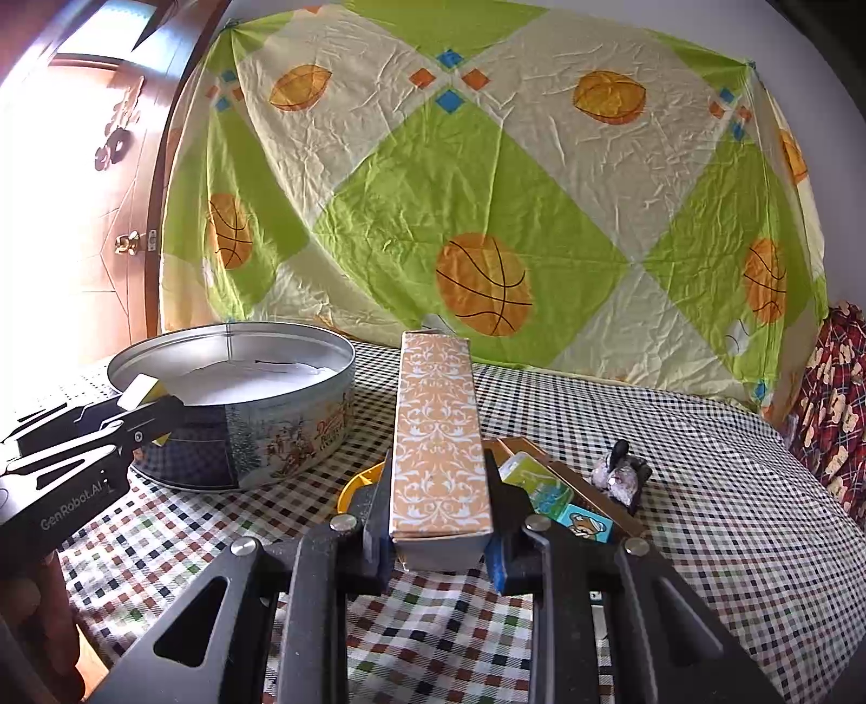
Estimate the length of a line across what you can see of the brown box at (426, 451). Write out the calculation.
Actual size: about 2.4 cm
Edges: (393, 451), (483, 451)
Size in the image = 483 - 393 = 90 px
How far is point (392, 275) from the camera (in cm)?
52.7
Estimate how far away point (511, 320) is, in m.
0.51
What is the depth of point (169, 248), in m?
0.55
